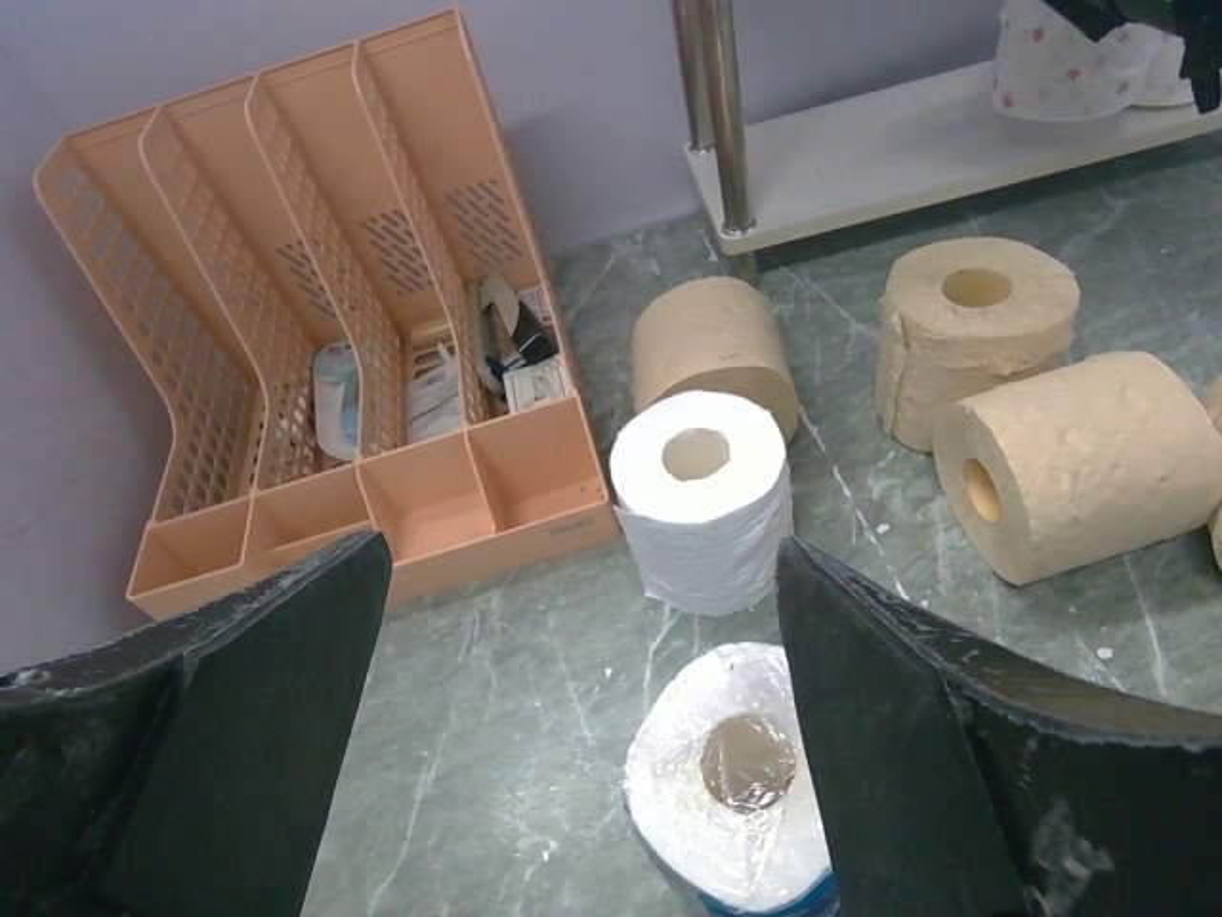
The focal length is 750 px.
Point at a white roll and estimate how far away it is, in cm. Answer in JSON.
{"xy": [697, 463], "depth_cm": 46.1}
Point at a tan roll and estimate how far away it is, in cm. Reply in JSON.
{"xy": [1075, 467], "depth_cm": 38.7}
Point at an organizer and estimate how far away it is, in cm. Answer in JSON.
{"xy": [294, 209], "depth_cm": 55.9}
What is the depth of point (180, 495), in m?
0.579
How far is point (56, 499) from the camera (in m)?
0.511
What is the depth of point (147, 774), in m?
0.078
